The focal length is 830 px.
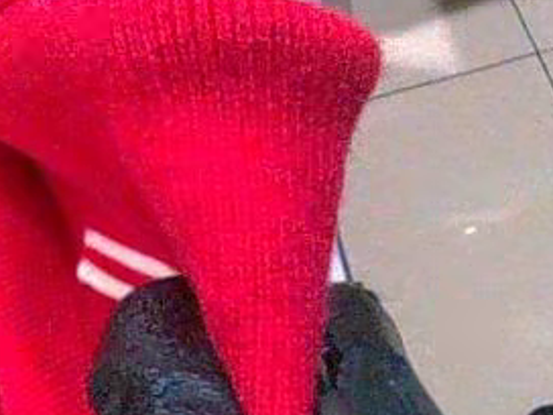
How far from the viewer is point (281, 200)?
0.066 m

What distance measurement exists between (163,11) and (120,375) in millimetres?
29

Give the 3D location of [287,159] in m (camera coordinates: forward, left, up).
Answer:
(0.065, -0.001, 0.004)

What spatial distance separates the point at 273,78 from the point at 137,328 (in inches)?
0.94

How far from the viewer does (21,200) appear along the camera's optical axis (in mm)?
113

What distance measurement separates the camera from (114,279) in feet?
0.338

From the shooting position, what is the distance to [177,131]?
65 millimetres

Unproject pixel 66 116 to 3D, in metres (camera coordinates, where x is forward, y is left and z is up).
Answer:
(0.074, 0.020, 0.008)

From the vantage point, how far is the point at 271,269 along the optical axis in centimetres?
6.6

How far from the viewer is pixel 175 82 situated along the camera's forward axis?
0.064 meters

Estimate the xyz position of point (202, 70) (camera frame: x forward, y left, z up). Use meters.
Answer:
(0.063, 0.006, 0.010)

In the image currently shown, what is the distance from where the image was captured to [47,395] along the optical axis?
11.1cm

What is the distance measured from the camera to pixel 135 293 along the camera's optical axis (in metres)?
0.075

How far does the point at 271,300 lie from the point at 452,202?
36.24 inches

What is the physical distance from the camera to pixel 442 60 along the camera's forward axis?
41.40 inches
